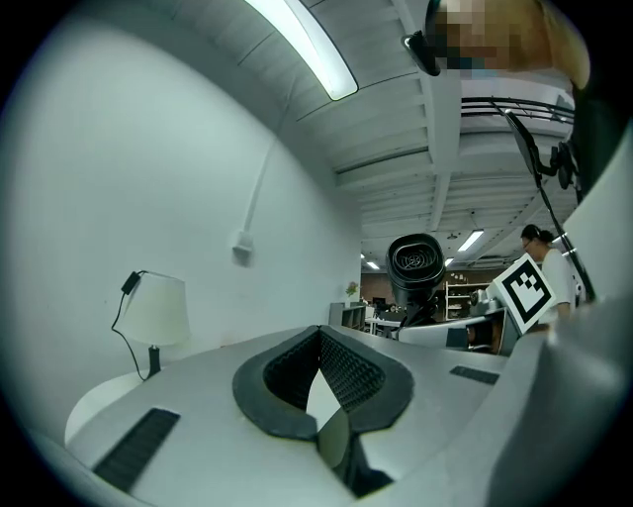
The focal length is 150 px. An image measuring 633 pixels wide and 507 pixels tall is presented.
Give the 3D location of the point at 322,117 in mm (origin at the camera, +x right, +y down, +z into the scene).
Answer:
(31, -1242, 1096)

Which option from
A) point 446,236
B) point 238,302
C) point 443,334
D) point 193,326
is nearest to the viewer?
point 443,334

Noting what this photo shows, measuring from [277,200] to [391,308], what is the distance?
468.5cm

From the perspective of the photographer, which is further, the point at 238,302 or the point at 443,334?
the point at 238,302

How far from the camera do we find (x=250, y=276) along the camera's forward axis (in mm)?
746

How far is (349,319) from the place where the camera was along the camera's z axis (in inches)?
62.92

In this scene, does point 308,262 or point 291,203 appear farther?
point 308,262

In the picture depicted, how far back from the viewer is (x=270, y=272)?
34.09 inches

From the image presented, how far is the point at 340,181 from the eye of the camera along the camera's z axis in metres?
1.79

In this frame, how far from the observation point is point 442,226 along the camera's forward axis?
105.67 inches

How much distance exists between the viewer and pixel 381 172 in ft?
4.93

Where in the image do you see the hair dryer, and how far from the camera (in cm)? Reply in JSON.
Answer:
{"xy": [414, 266], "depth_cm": 14.3}

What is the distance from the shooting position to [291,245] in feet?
3.40

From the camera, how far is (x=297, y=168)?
44.99 inches

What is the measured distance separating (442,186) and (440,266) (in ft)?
6.88

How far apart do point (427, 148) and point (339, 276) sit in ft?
5.77

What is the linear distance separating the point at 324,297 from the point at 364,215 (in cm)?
202.5

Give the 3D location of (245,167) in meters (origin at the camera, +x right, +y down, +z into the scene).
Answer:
(-0.424, -0.485, 0.740)
